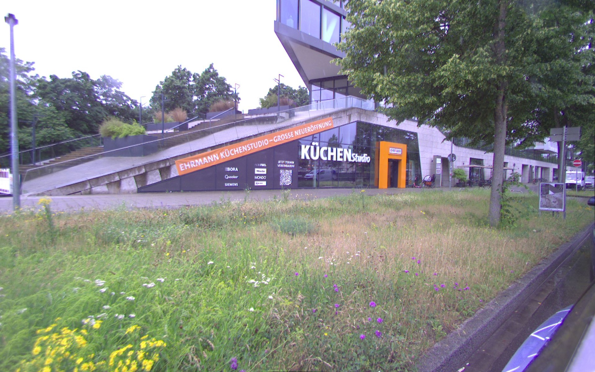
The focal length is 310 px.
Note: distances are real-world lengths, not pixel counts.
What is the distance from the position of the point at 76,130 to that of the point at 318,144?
29.7m

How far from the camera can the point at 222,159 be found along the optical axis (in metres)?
17.9

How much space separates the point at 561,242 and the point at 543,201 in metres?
4.59

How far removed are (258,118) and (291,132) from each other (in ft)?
13.2

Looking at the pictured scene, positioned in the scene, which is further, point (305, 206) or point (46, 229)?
point (305, 206)

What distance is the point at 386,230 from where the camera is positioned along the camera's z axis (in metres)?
6.40

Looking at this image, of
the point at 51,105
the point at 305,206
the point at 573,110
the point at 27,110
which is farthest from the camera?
the point at 51,105

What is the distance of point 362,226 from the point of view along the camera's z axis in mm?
7226

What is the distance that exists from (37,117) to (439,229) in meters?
40.6

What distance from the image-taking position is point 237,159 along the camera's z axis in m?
18.5

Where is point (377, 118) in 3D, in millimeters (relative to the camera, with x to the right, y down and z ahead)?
(7268, -5276, 26575)

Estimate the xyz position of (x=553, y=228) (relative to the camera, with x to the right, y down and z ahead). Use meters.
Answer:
(6.07, 1.04, 7.20)

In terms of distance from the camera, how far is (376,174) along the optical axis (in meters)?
27.3

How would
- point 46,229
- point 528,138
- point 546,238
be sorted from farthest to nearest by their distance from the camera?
point 528,138 > point 546,238 > point 46,229

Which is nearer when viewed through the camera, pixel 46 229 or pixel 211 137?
pixel 46 229

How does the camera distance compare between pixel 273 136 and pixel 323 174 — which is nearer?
pixel 273 136

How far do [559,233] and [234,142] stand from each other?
1517cm

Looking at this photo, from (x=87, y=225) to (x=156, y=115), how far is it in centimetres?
2245

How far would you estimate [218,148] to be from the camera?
17.7m

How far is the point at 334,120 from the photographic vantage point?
23252 millimetres

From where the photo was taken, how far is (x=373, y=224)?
24.7 feet

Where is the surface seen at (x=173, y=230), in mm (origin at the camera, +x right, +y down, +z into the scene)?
(-1927, 741, 4950)

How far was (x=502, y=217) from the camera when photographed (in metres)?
7.65
